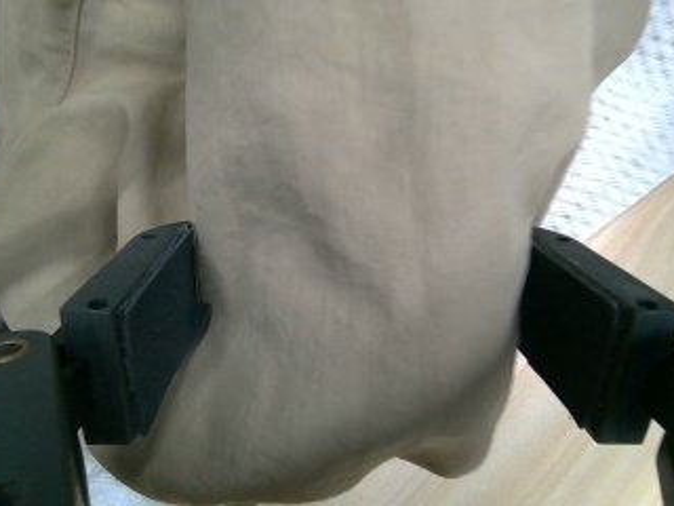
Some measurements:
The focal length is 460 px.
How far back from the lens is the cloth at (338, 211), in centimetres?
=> 6.8
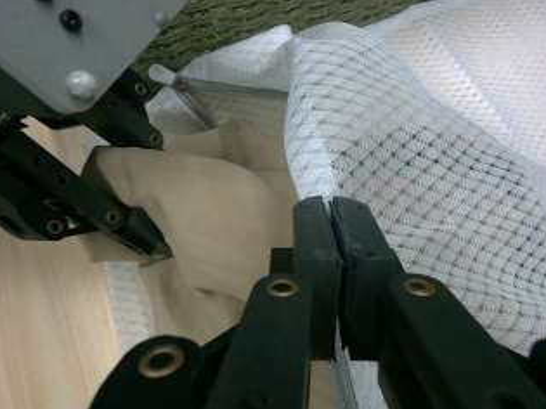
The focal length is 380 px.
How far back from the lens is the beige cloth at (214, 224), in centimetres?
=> 16.3
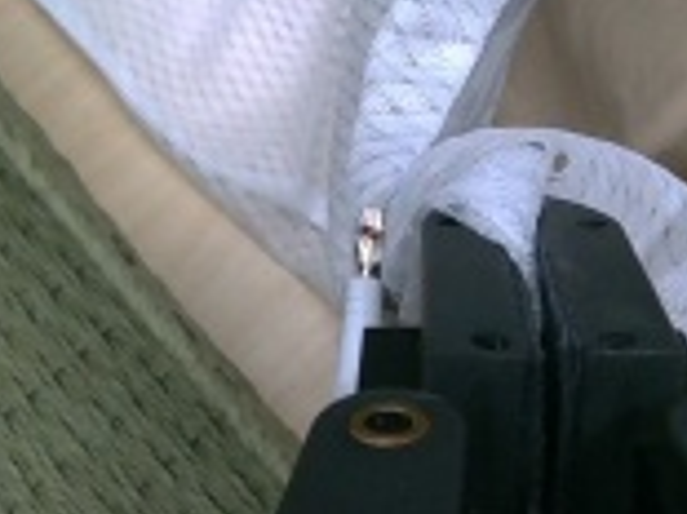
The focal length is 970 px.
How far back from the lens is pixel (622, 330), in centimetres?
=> 8.7
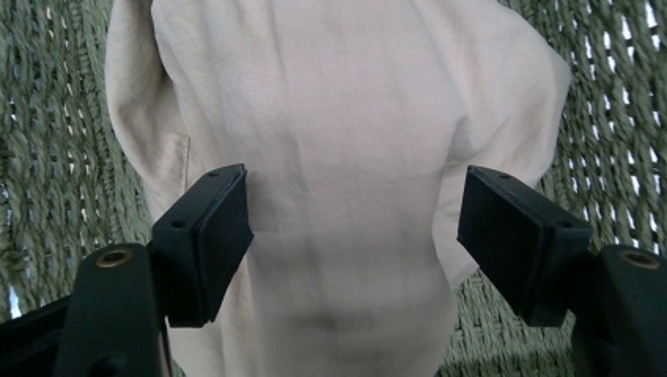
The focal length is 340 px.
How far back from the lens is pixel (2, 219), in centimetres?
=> 13.3
